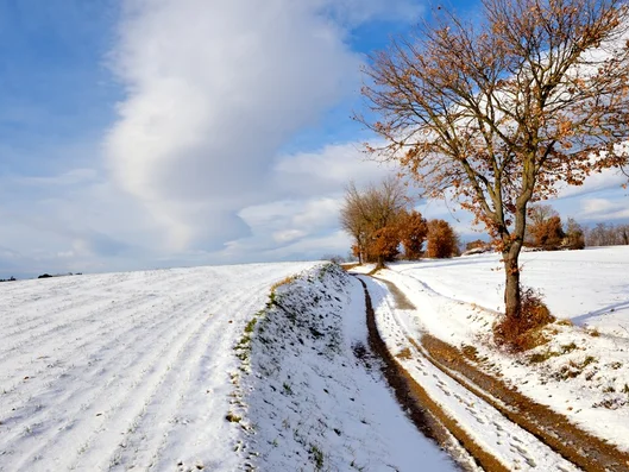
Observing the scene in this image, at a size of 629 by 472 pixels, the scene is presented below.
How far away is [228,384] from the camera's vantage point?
811 centimetres

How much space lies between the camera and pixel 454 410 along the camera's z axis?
845 cm

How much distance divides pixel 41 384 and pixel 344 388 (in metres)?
7.18

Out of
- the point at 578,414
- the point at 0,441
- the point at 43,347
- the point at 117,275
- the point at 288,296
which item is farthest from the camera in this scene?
the point at 117,275

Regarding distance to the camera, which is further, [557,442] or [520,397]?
[520,397]

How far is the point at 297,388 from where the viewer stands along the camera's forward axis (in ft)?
30.4

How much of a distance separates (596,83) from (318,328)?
1318 cm

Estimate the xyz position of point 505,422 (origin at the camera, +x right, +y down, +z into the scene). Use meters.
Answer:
(4.09, 3.98, 7.69)

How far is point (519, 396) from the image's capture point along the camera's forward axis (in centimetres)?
908

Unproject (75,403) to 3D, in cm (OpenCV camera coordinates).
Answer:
(-474, 333, 737)

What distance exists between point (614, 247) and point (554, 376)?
6865cm

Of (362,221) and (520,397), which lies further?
(362,221)

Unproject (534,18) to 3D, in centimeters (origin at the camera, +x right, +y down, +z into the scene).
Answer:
(671, -662, 1097)

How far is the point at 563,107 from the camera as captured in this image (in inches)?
450

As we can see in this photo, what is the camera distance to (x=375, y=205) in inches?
2542

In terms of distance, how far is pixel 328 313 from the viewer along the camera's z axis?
19875mm

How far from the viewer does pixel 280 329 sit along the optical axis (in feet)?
44.2

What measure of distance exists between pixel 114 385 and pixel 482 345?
11.7m

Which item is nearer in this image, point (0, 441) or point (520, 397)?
point (0, 441)

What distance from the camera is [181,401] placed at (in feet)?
24.0

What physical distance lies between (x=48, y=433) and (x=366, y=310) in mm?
18351

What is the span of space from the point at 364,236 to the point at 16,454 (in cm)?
6576

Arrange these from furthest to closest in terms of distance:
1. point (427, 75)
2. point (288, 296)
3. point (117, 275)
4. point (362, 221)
point (362, 221) > point (117, 275) > point (288, 296) > point (427, 75)
